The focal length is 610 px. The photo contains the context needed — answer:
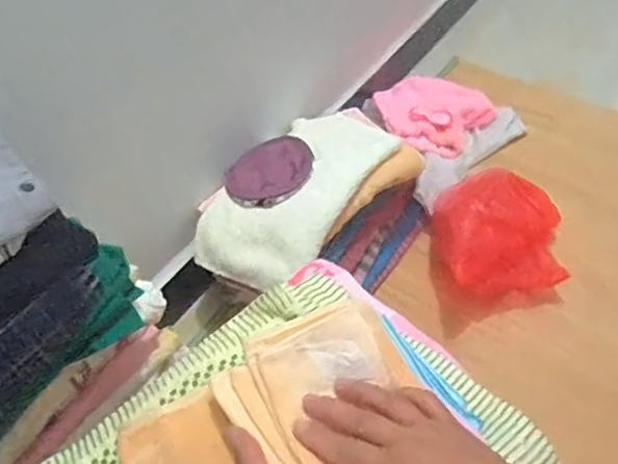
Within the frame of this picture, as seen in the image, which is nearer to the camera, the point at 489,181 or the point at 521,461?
the point at 521,461

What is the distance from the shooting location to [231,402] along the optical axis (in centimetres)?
44.1

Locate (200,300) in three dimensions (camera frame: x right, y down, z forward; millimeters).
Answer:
(-178, 112, 1002)

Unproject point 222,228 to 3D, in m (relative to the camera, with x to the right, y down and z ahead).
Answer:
(-0.124, -0.005, 0.874)

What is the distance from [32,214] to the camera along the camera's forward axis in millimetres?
542

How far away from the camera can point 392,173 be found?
0.906m

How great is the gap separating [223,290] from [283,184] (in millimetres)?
239

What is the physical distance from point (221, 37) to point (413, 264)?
2.065ft

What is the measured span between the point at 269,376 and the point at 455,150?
2.593 feet

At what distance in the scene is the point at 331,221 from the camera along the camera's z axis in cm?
86.9

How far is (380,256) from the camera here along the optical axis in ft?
3.217

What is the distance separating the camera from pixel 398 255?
1008mm

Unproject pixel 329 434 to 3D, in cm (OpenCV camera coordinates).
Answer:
(1.4, 13.9, 42.0)

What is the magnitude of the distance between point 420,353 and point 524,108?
0.896 meters

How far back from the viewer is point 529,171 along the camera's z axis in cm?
128.3

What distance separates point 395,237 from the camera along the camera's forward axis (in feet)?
3.287

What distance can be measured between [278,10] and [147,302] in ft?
2.770

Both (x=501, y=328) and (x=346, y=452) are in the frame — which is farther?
(x=501, y=328)

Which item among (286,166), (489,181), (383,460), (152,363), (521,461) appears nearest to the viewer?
(383,460)

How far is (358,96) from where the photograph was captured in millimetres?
1252

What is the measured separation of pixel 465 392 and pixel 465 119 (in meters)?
0.728

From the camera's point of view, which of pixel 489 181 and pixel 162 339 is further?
pixel 489 181

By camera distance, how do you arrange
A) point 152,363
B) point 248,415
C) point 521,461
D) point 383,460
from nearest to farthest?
point 383,460 < point 248,415 < point 521,461 < point 152,363
